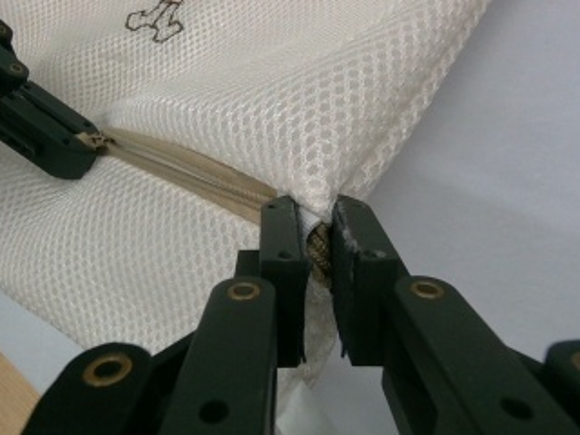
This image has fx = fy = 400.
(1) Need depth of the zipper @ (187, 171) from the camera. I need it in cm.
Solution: Somewhere near 16.4 cm.
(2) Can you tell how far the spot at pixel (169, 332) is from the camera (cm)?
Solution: Roughly 15.4 cm.
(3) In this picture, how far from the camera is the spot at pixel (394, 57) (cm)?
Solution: Roughly 13.7 cm from the viewpoint.
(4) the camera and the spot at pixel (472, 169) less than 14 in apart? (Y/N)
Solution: Y.
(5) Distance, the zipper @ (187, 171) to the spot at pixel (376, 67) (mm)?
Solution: approx 84 mm
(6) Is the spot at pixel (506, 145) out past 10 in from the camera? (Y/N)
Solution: N.
